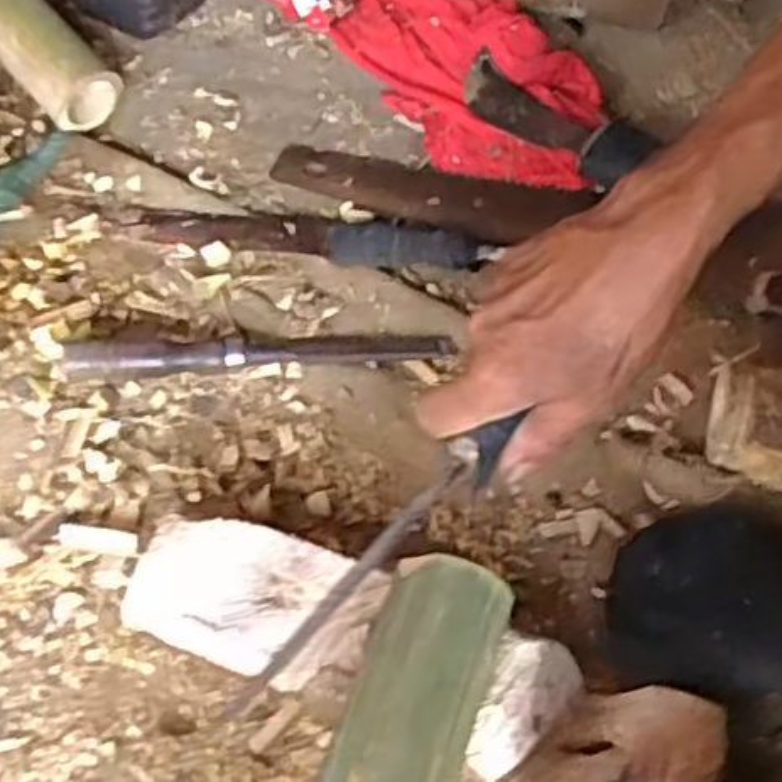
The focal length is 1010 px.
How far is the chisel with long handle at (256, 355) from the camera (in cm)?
65.2
